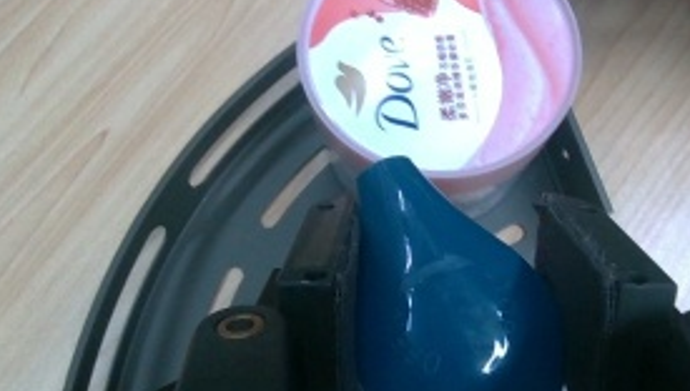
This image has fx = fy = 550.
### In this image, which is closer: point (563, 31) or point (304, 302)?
point (304, 302)

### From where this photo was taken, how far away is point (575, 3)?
266 mm

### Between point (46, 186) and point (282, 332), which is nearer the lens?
point (282, 332)

